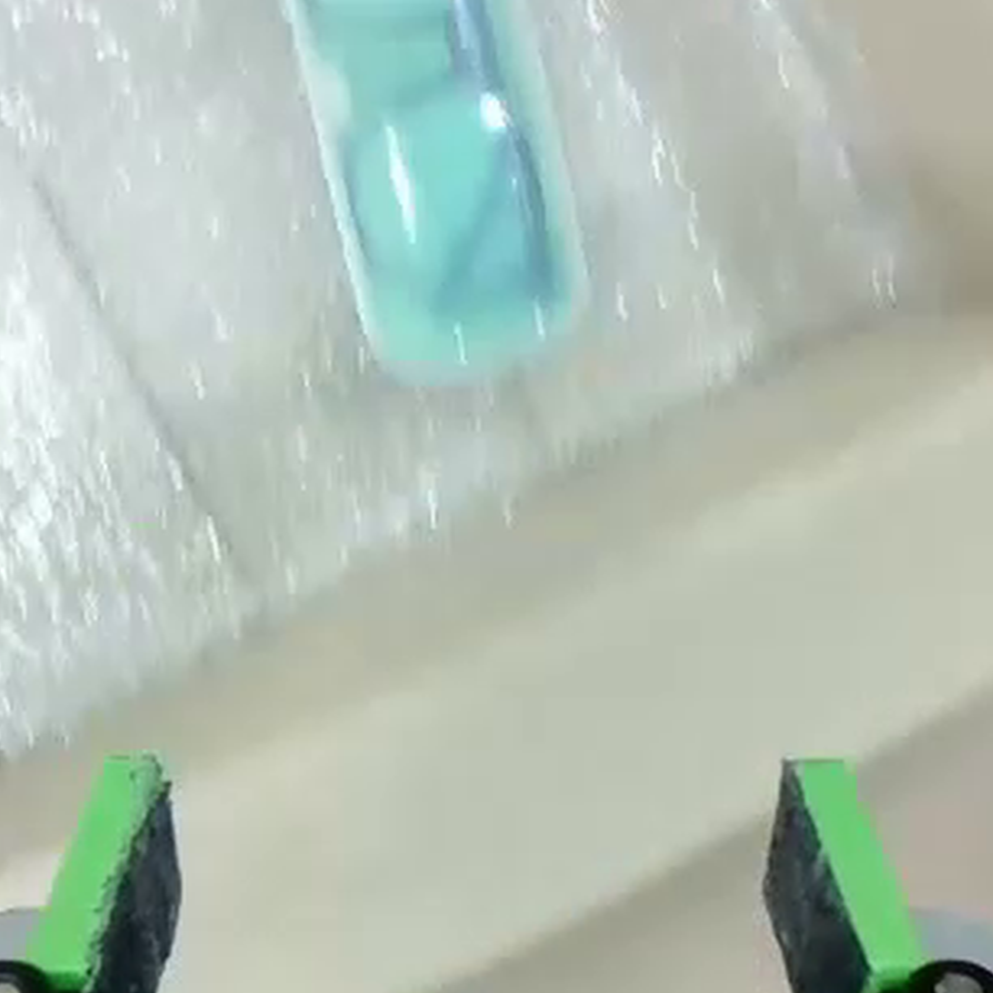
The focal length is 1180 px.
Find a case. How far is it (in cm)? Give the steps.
Location: (423, 89)
Opposite edges: (316, 118), (544, 64)
Span in pixels = √((544 − 316)² + (118 − 64)²) = 234 px
Real span ≈ 6.1 cm
Depth = focal length × real span / span in pixels = 1180 × 6.1 / 234 = 30.8 cm
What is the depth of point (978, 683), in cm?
33.7
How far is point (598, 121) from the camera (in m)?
0.316
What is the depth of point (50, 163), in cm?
29.9
